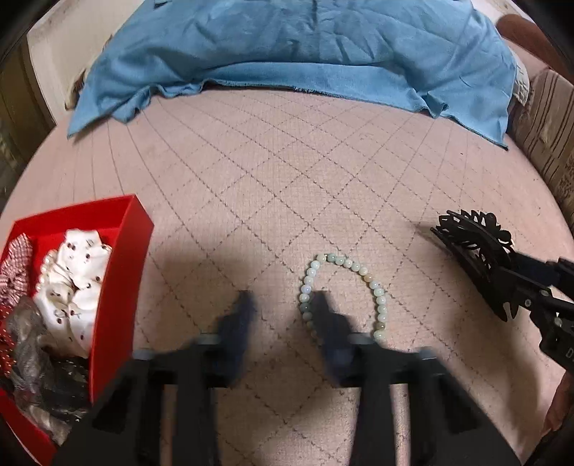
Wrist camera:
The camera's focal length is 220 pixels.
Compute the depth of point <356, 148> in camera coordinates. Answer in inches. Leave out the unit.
8.0

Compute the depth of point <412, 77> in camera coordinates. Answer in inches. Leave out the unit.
10.9

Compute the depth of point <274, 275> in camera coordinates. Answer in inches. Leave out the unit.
5.3

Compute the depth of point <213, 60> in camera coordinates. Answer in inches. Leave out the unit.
10.4

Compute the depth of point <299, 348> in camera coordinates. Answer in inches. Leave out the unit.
4.4

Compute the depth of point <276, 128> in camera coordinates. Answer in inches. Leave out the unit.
8.6

